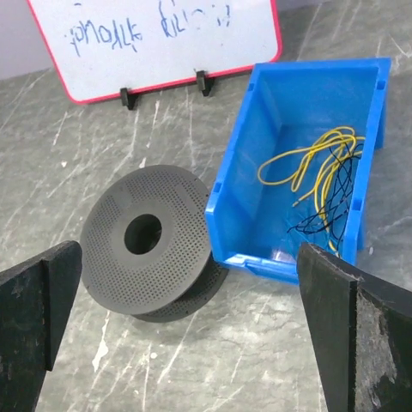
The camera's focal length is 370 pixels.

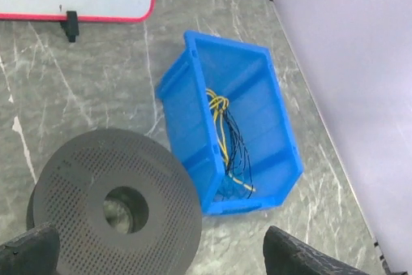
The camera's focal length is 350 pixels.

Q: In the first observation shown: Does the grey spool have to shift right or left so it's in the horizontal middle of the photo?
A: Right
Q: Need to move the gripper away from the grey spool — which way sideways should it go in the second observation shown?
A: Right
